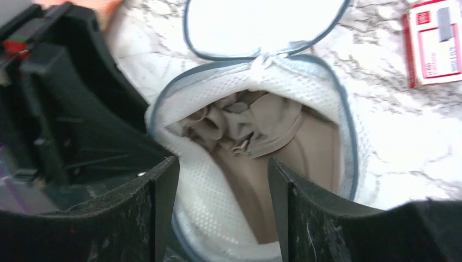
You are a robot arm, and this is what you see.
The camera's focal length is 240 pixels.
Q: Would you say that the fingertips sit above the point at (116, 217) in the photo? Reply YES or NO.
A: YES
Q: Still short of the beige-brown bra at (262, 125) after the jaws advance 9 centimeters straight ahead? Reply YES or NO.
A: NO
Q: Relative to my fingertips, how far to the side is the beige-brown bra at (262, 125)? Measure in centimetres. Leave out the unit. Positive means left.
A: -3.4
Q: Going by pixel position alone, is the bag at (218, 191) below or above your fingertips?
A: below
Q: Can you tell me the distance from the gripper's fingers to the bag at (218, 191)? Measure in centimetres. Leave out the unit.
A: 6.0
